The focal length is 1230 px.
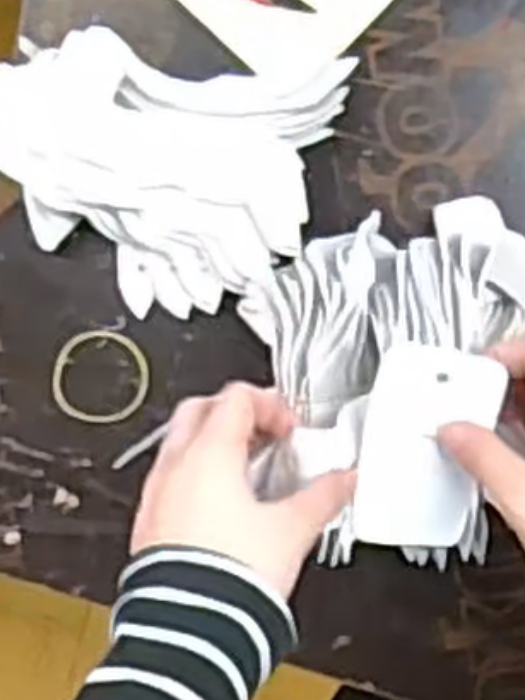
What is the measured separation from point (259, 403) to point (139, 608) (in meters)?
0.110

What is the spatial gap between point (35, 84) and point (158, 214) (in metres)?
0.079

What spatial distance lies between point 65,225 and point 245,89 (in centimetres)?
10.7

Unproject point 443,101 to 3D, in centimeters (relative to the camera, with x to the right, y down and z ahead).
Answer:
(8.6, -11.6, 58.0)

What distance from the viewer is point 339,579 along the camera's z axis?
0.601 meters

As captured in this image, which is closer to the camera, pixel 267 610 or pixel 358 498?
pixel 267 610

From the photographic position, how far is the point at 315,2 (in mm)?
581

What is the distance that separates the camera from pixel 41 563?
2.061ft

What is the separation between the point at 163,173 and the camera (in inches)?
21.54

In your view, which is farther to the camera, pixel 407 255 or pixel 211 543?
pixel 407 255

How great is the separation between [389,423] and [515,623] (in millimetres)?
148

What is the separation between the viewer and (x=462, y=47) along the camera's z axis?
22.67 inches

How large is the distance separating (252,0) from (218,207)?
0.107m

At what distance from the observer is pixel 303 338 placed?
54.0 cm

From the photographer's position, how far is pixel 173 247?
579 millimetres

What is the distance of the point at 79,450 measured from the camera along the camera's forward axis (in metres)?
0.623

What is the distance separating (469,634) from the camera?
596mm

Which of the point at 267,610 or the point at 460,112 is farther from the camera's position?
the point at 460,112

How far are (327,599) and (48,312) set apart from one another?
0.196 meters

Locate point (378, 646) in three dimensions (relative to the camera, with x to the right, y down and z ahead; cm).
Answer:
(5.7, 14.6, 60.0)

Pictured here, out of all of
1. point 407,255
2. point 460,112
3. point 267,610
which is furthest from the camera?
point 460,112

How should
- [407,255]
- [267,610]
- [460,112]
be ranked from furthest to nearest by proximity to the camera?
[460,112] > [407,255] > [267,610]

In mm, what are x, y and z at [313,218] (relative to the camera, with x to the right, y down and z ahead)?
(25, -62, 588)
